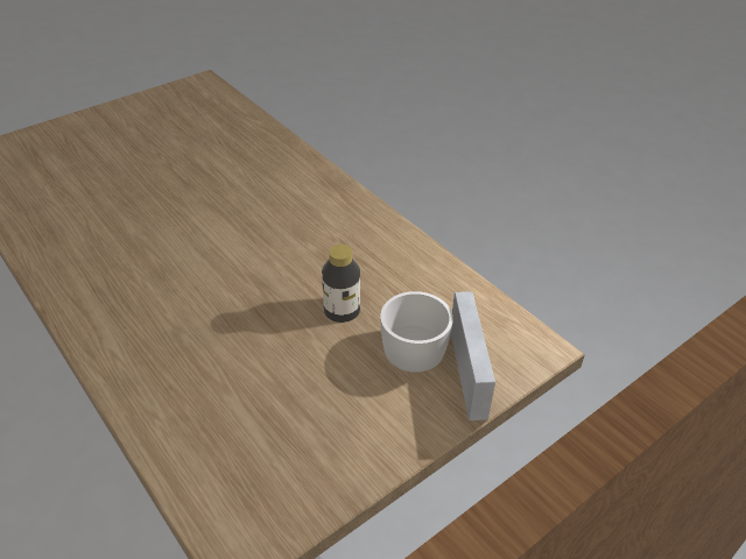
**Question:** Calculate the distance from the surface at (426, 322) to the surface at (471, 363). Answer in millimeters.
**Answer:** 140

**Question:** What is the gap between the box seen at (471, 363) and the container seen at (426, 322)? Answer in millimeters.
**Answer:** 6

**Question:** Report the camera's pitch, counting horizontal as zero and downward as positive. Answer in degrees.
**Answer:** 43

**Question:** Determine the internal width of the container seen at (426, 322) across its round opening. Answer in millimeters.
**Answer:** 82

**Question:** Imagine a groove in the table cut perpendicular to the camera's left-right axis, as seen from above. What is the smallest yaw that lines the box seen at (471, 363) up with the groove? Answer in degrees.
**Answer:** 5

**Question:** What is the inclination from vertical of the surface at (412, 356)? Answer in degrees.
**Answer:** 5

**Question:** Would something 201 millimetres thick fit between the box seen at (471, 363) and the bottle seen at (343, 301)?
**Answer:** No

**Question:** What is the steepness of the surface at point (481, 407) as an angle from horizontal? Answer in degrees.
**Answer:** 90

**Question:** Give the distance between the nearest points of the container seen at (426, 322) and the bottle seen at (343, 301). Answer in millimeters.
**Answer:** 51

